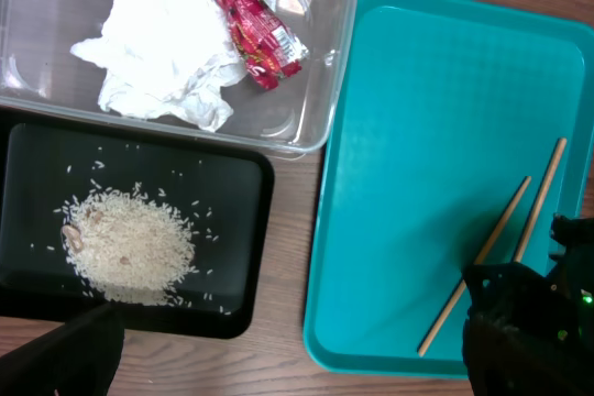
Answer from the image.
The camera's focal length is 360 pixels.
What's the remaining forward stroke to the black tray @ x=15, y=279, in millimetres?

about 215 millimetres

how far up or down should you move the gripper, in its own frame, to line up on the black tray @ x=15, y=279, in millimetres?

160 millimetres down

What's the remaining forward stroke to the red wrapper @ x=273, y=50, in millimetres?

about 298 millimetres

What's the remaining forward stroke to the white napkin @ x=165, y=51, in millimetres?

about 286 millimetres

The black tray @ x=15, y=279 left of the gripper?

yes

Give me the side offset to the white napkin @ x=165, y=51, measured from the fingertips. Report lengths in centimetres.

12.1 centimetres to the left

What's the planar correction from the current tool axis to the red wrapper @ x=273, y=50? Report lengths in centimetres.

2.1 centimetres to the left / 5.0 centimetres up

